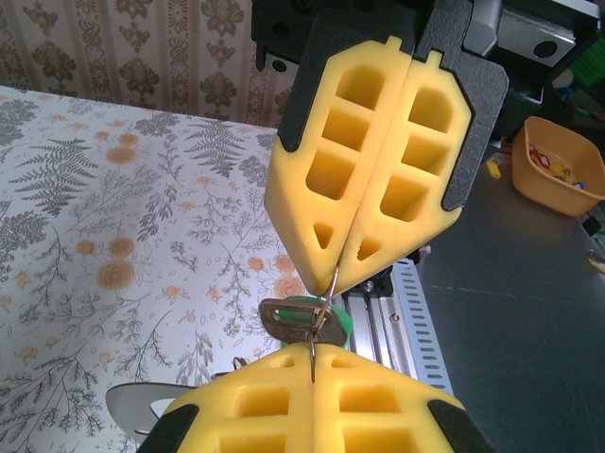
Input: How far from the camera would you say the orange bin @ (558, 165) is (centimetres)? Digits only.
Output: 80.9
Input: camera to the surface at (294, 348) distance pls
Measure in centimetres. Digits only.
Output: 8.6
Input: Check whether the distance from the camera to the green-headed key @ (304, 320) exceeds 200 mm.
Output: no
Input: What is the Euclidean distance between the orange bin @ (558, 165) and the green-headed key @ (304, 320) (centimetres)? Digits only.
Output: 92.4
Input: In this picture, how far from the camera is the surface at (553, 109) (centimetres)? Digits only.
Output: 107.3
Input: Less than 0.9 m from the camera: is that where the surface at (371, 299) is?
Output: yes
